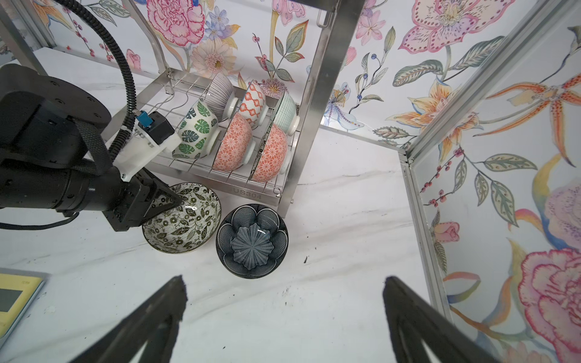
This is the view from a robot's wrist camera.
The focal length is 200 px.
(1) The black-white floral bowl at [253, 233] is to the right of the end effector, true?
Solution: no
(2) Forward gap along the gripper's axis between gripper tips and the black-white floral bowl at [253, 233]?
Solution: ~221 millimeters
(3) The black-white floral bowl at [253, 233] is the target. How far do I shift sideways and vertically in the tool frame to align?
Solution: left by 51 millimeters, down by 173 millimeters
